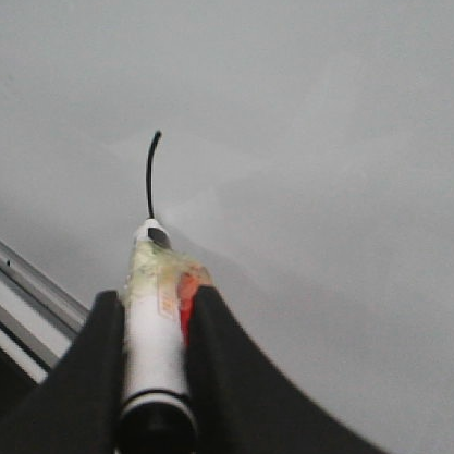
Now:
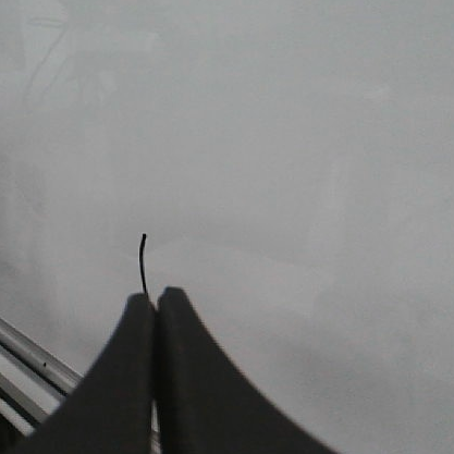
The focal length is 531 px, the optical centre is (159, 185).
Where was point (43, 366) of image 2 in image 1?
[6, 264]
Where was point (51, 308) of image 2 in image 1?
[19, 204]
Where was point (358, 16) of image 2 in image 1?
out of view
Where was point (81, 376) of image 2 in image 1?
[49, 279]
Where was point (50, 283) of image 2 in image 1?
[20, 176]
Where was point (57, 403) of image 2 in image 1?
[19, 303]
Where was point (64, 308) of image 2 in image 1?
[36, 206]
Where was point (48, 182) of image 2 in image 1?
[26, 54]
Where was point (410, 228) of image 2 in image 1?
out of view
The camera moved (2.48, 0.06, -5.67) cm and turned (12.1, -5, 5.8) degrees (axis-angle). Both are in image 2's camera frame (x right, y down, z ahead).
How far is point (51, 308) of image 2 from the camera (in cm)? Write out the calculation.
In image 1: (19, 204)
Lens distortion: small
With the camera's turn undone = (19, 204) rotated by (-12.1, 5, -5.8) degrees = (72, 329)
Disparity in x = 72 - 51 = 21 px
Pixels from centre = 72 - 159 = -87 px
Depth = (focal length * move right - pixels from centre * move ahead) / disparity = (531 * 2.48 - (-87) * (-5.67)) / 21 = (1316.88 - 493.29) / 21 = 823.59 / 21 = 39.2 cm
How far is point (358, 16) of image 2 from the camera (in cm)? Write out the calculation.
In image 1: out of view, so can't triangulate
Depth ~ 18.3 cm
